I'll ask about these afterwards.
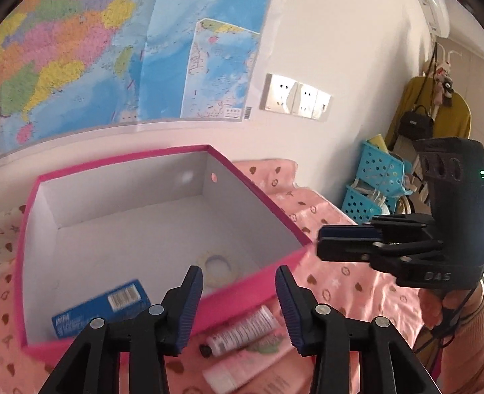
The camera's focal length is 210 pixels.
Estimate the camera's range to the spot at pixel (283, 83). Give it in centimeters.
Roughly 39.9 cm

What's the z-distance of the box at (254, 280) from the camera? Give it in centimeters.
Roughly 16.4 cm

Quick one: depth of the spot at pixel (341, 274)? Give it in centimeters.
Roughly 31.0 cm

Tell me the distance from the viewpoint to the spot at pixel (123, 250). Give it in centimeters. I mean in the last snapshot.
Roughly 25.4 cm

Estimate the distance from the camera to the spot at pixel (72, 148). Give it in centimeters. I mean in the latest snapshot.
Roughly 23.7 cm

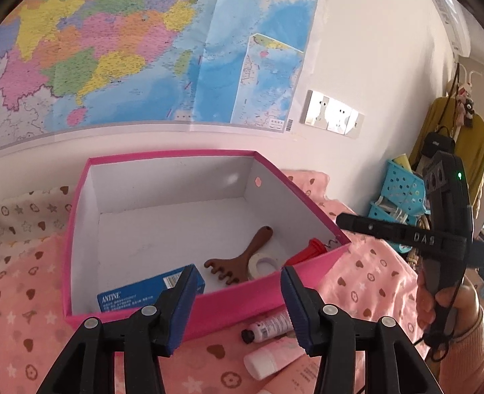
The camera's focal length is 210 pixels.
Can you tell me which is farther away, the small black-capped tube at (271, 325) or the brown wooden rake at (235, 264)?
The brown wooden rake

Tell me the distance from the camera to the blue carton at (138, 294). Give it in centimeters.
Roughly 15.3 cm

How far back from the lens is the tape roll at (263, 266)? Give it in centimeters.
Roughly 29.2 cm

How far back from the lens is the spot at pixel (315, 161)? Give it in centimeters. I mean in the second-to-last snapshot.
Roughly 63.3 cm

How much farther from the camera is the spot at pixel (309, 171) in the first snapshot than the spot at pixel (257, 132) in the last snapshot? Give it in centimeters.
23.4 cm

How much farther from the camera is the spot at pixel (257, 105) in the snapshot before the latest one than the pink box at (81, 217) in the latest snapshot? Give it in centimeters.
22.3 cm

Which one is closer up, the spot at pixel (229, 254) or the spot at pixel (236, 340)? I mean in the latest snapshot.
The spot at pixel (236, 340)

